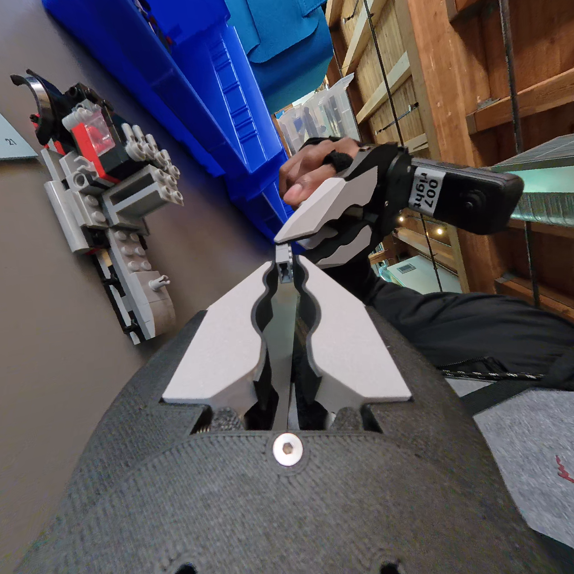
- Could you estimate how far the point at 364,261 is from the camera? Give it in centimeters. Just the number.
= 36.2
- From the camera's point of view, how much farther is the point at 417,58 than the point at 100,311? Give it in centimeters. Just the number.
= 285.3
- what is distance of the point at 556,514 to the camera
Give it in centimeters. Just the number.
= 16.0
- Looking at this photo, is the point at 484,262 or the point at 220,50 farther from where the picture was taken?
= point at 484,262
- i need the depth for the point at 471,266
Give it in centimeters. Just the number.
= 386.0
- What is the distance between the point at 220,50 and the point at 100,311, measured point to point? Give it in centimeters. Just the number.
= 45.0
